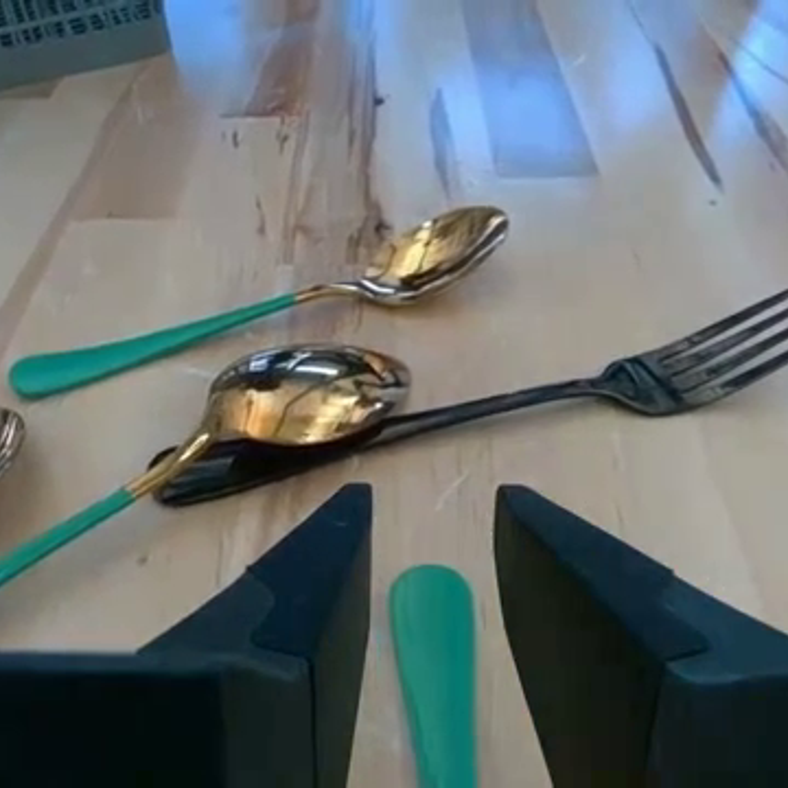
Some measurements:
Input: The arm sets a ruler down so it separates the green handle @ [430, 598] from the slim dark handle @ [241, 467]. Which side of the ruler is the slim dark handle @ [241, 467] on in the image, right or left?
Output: left
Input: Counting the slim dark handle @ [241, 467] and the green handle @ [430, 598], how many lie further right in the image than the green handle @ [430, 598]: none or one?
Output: none
